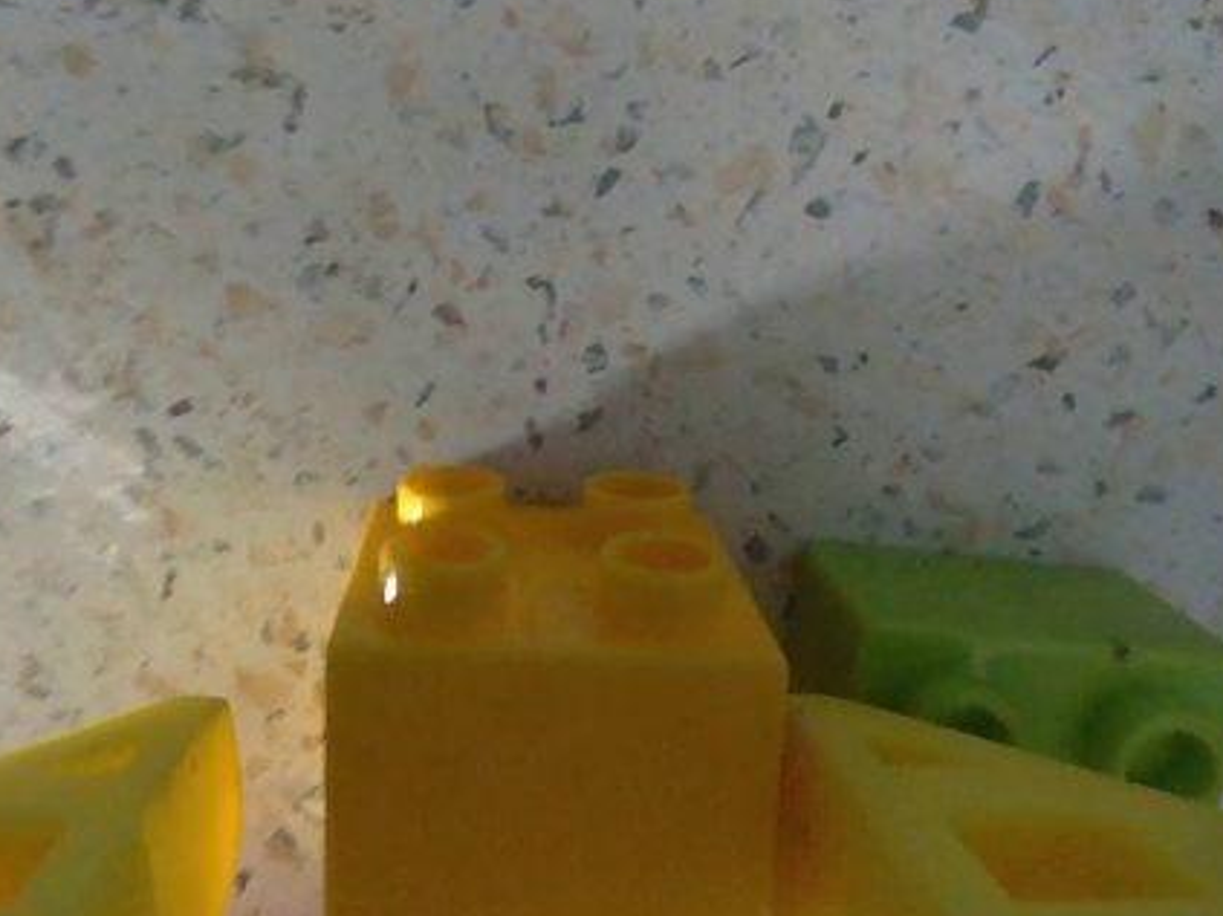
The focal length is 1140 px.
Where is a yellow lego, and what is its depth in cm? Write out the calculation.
Position in the image: (553, 744)
Edge pixels: (325, 741), (782, 741)
Apparent size = 782 - 325 = 457 px
Physical size: about 3.2 cm
Depth = focal length * physical size / apparent size = 1140 * 3.2 / 457 = 8.0 cm
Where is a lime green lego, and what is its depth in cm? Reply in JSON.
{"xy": [1013, 663], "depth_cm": 8.9}
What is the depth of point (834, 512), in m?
0.107
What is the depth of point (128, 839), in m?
0.068
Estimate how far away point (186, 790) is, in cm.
7.8
